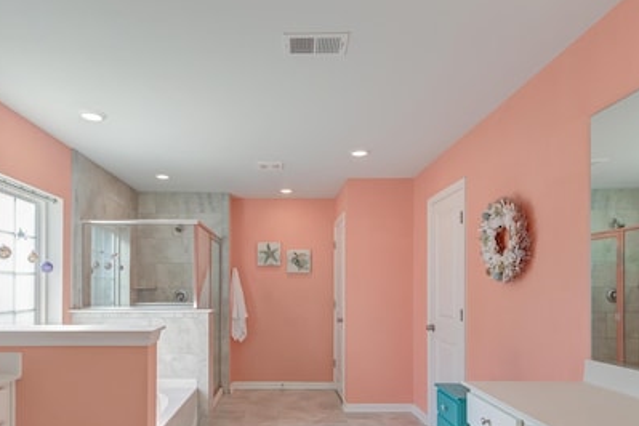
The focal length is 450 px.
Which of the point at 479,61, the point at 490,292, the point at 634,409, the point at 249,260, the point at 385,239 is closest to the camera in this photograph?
the point at 634,409

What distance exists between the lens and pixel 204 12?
180cm

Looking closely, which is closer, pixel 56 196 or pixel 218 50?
pixel 218 50

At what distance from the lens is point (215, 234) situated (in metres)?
4.93

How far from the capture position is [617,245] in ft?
6.29

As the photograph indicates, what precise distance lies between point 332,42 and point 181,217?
11.7 ft

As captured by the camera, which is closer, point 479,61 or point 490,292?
point 479,61

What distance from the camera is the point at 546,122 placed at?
2440 millimetres

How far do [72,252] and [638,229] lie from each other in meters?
3.46

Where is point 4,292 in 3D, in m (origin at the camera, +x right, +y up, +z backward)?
(-2.11, -0.52, -2.69)

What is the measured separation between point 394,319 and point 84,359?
3.30 metres

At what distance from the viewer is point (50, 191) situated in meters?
3.04

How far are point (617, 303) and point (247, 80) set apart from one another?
1935 millimetres

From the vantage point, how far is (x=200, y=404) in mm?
3461

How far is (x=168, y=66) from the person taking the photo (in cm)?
220

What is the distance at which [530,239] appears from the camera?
99.3 inches

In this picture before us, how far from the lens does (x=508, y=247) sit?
104 inches

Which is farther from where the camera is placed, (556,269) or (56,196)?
(56,196)

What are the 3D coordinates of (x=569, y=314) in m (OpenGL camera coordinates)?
(1.11, -0.47, -2.16)

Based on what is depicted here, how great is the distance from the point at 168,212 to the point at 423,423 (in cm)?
351

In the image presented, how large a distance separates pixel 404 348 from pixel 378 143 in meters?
2.15

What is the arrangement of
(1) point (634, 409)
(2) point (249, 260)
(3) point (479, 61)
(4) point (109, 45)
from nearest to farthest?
(1) point (634, 409), (4) point (109, 45), (3) point (479, 61), (2) point (249, 260)

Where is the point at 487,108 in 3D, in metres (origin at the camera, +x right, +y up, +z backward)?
(1.00, 0.62, -3.00)
